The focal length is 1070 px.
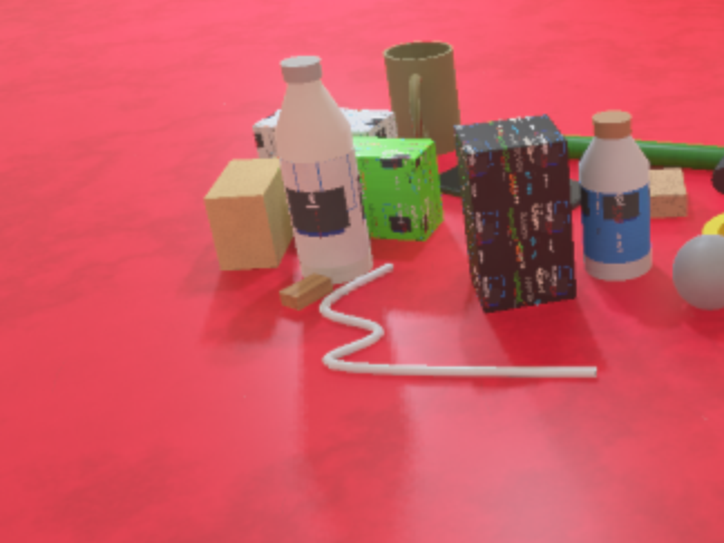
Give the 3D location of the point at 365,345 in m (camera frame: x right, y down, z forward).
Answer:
(0.003, 0.054, 0.792)

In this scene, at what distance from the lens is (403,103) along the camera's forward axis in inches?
44.17

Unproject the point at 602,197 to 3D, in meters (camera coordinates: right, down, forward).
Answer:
(0.182, -0.058, 0.805)

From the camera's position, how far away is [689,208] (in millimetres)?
936

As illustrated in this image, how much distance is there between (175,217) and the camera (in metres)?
1.07

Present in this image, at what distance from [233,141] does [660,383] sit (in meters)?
0.69

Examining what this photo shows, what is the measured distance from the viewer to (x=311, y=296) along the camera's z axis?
87.0cm

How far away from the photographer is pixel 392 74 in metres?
1.12

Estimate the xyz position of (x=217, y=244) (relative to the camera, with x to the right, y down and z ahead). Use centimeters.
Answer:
(-11.6, -2.2, 93.8)

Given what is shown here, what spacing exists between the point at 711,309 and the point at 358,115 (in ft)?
1.39

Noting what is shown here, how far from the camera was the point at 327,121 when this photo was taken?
84.7 centimetres

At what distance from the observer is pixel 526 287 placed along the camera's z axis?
2.647ft

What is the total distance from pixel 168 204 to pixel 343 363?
39.8cm

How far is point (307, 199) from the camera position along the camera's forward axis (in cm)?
86.7

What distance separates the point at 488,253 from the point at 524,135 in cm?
9.1

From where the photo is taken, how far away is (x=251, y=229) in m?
0.93
